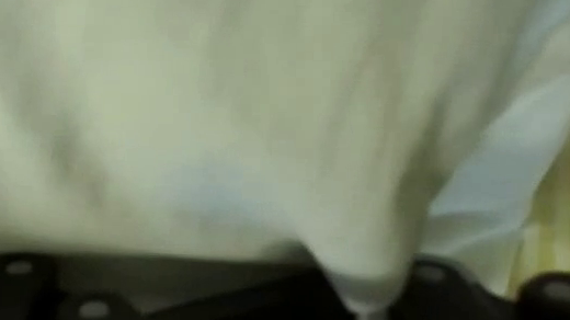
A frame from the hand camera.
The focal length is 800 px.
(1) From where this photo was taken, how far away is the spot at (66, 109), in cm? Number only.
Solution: 11.5
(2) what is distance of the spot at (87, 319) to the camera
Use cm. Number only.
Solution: 10.9
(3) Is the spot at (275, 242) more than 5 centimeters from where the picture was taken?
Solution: Yes
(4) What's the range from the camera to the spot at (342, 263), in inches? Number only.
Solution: 4.8
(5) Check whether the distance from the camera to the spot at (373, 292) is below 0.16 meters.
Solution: Yes
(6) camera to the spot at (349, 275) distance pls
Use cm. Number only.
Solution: 12.7
